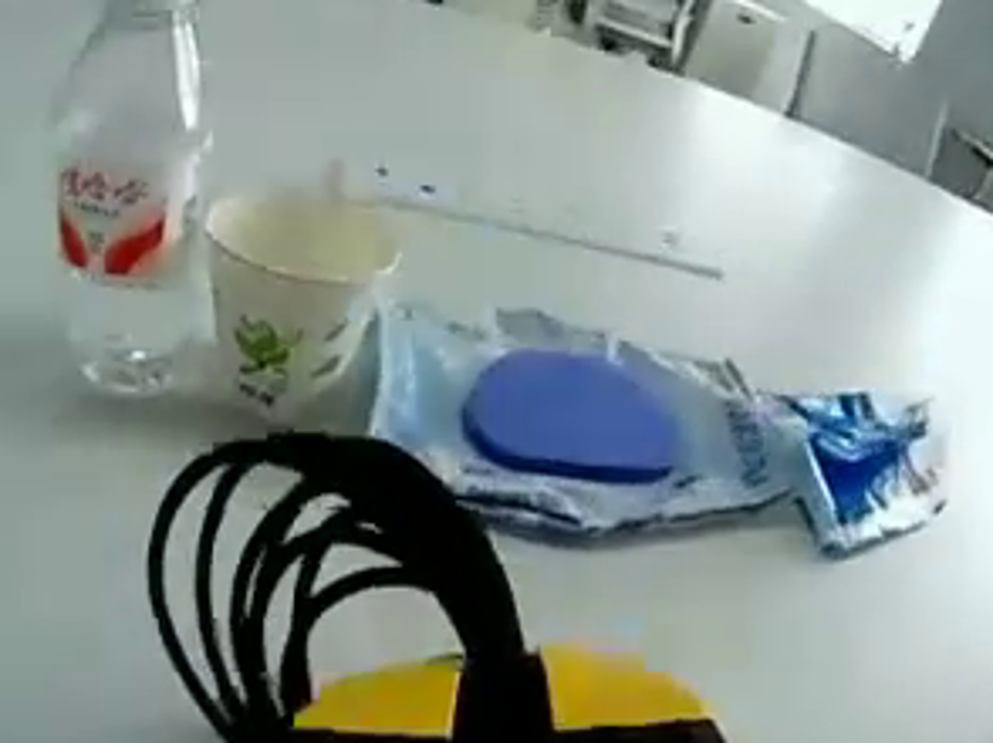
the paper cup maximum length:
84 mm
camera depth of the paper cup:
249 mm
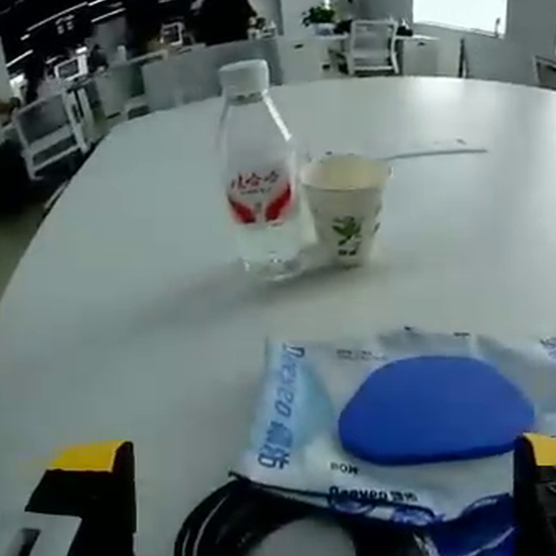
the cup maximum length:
89 mm
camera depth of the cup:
275 mm
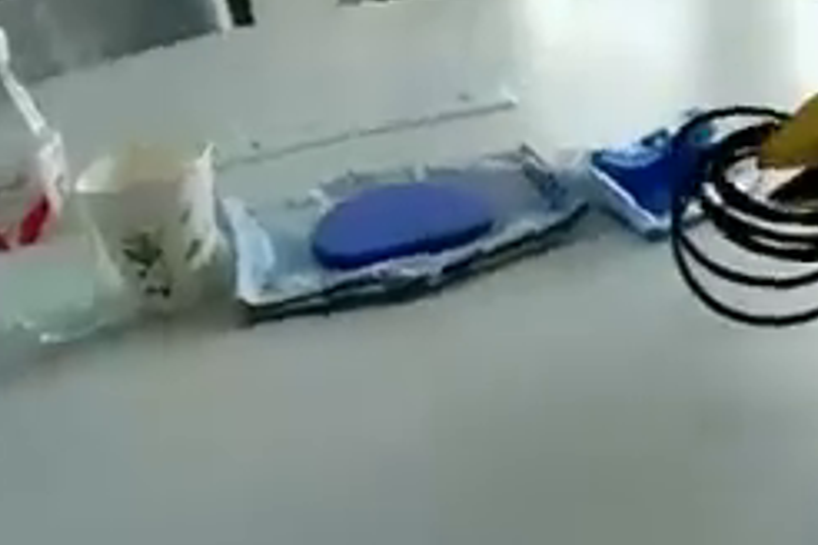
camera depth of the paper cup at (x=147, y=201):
339 mm
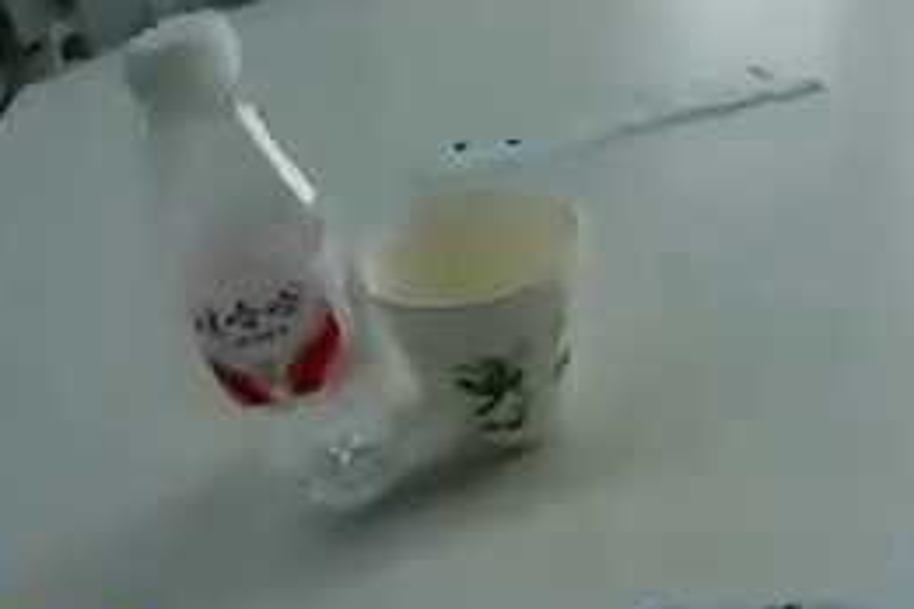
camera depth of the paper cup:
235 mm
